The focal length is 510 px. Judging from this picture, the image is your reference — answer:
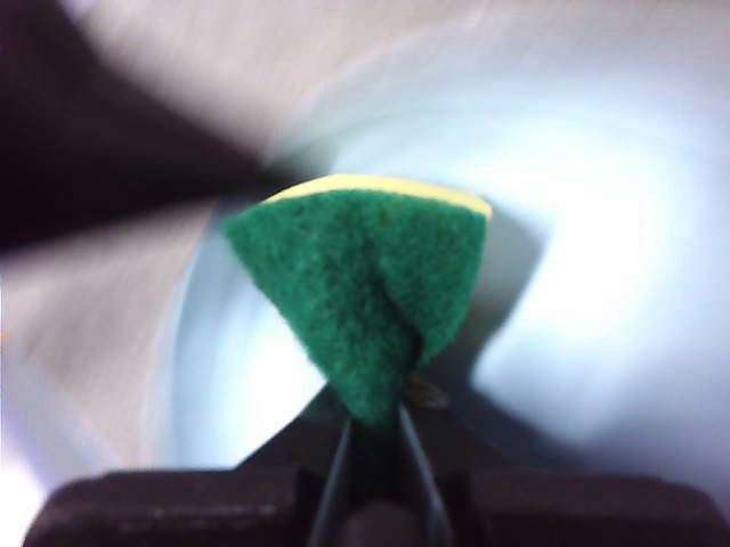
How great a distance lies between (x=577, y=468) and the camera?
16.8 centimetres

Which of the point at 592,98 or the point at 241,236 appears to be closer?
the point at 241,236

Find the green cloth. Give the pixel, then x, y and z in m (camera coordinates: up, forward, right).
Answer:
[365,286], at (-0.003, 0.105, -0.002)

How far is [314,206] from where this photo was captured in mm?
105

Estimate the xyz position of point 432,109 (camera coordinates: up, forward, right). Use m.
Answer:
(0.067, 0.213, 0.024)

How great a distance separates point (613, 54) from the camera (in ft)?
0.633

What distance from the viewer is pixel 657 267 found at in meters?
0.167

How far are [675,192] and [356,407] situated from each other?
13.0 cm

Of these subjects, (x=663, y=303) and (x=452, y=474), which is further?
(x=663, y=303)

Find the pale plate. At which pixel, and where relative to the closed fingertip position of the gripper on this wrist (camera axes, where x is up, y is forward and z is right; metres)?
(592, 228), offset (0.041, 0.043, 0.075)

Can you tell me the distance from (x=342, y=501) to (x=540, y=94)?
162 millimetres

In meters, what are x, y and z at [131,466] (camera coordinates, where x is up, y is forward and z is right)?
(-0.098, 0.261, -0.122)

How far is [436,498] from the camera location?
7.2 cm

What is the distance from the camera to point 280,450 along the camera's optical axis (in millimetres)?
86

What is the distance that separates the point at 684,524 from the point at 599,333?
0.120 metres

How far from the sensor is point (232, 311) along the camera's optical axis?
21.9 centimetres

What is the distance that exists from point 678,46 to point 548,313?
0.113 metres

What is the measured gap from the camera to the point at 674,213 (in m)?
0.166

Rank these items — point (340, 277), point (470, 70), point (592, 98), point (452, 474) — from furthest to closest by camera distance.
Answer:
1. point (470, 70)
2. point (592, 98)
3. point (340, 277)
4. point (452, 474)
